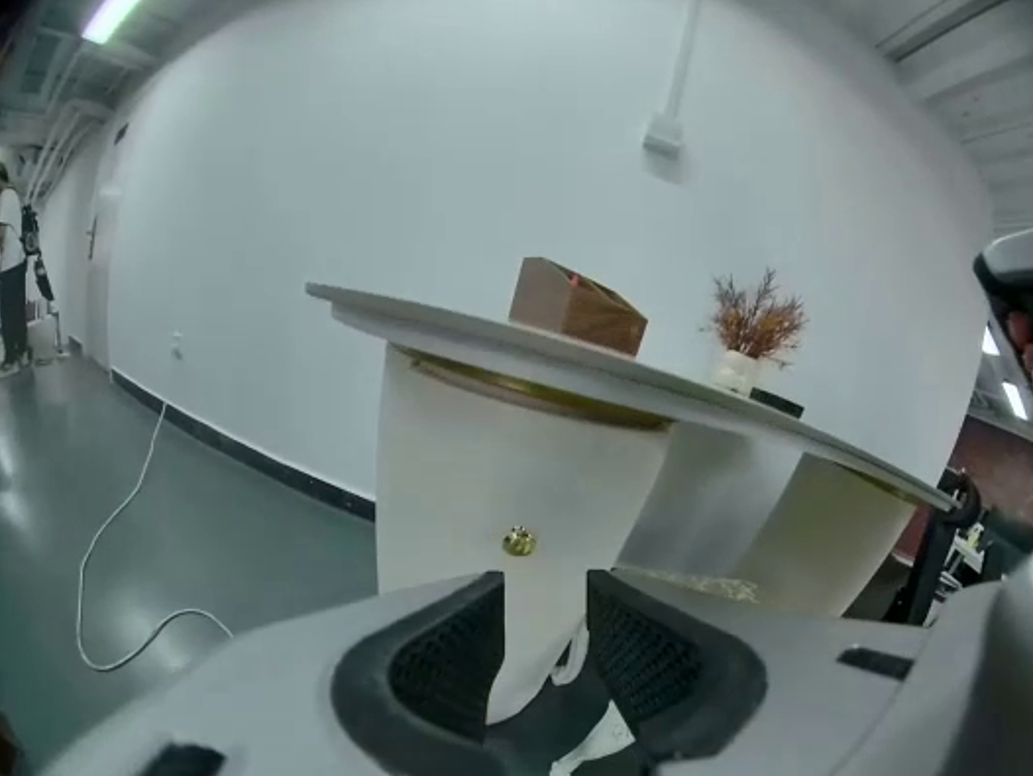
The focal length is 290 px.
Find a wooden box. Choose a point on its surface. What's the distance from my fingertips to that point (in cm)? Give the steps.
Where the fingertips would meet: pixel (564, 563), depth: about 11.0 cm
Wooden box: pixel (556, 299), depth: about 42.7 cm
Forward = object depth - fingertip depth = 42.7 - 11.0 = 31.7 cm
Right of the fingertips: about 1.1 cm
Down from the fingertips: about -24.9 cm
Total distance = sqrt(forward^2 + right^2 + down^2) = sqrt(31.7^2 + 1.1^2 + (-24.9)^2) = 40.3 cm
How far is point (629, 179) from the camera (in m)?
0.609
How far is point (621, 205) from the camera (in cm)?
63.3
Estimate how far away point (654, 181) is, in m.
0.605
